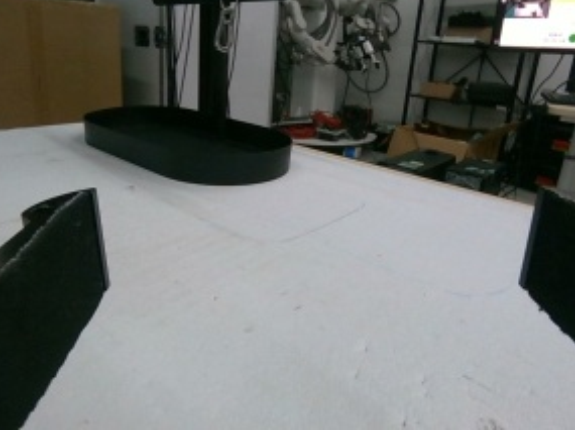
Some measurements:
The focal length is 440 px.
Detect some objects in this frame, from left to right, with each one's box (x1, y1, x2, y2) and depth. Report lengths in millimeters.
black oval tray: [83, 105, 293, 186]; 546 mm
white desk: [293, 133, 375, 159]; 3205 mm
brown cardboard box: [387, 123, 519, 162]; 2399 mm
brown cardboard box: [420, 83, 462, 101]; 2973 mm
brown cardboard box: [444, 26, 492, 44]; 2772 mm

